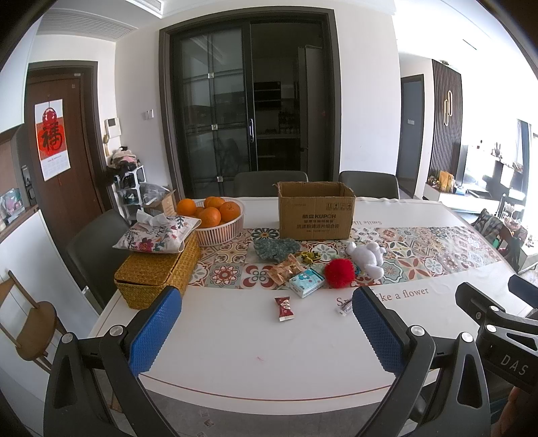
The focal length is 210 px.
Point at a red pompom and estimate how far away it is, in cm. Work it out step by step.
Pixel: (339, 273)
Edges: (335, 258), (342, 288)
Size in the image = sqrt((342 - 335)^2 + (288 - 258)^2) = 31 px
Real size ≈ 7.3 cm
Distance = focal length * real size / size in the image = 210 * 7.3 / 31 = 49.5 cm
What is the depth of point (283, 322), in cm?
40.2
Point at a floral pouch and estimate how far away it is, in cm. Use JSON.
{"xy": [158, 234], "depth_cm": 47.3}
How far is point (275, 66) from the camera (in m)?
1.515
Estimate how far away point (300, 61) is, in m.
1.416
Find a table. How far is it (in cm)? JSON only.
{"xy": [235, 353], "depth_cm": 34.0}
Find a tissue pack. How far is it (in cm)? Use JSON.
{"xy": [307, 284], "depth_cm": 46.0}
